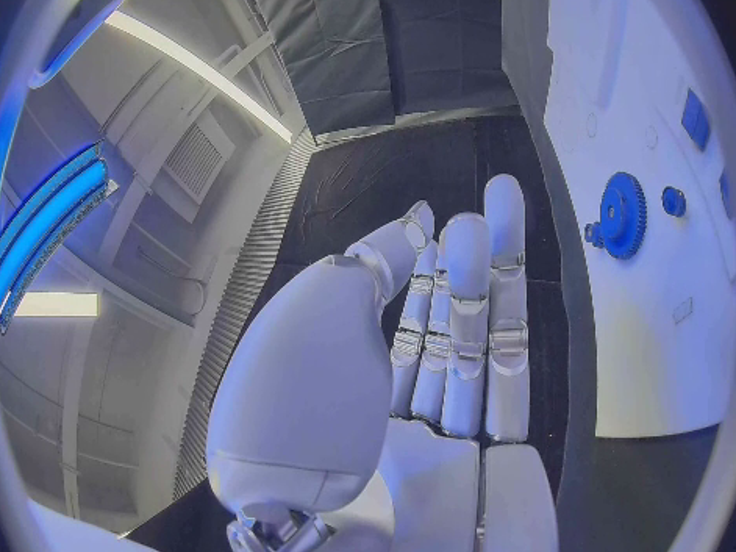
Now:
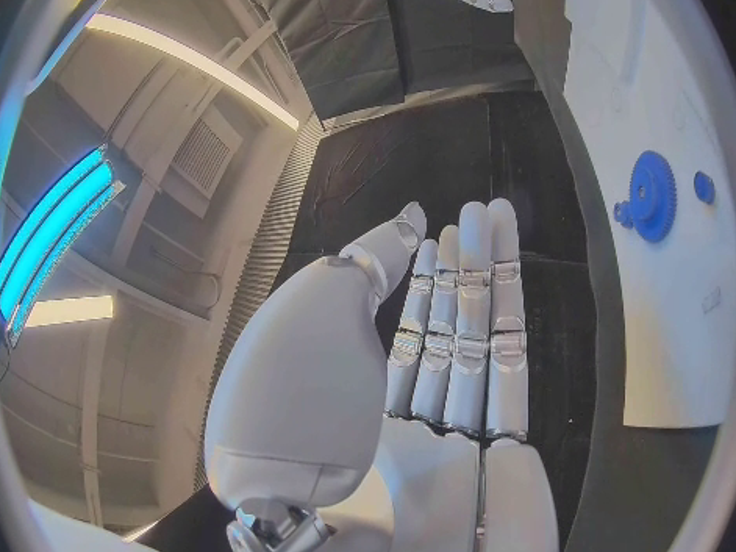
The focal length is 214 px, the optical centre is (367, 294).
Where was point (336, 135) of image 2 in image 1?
[328, 150]
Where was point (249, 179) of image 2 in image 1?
[239, 187]
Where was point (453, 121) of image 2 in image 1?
[441, 143]
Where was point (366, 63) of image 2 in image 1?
[360, 82]
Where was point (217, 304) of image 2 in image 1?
[202, 311]
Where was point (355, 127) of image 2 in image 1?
[346, 144]
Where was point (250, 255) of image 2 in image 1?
[237, 264]
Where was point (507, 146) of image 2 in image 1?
[492, 168]
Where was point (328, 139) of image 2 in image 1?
[320, 154]
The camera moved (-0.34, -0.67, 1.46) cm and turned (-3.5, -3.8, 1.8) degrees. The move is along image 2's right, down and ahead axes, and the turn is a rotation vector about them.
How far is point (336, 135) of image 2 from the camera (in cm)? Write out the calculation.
Match in image 1: (328, 150)
Lens distortion: too large to triangulate
Depth by eye ≈ 126.9 cm
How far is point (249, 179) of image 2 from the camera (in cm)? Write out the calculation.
Match in image 1: (239, 187)
Lens distortion: too large to triangulate
Depth by eye ≈ 179.5 cm
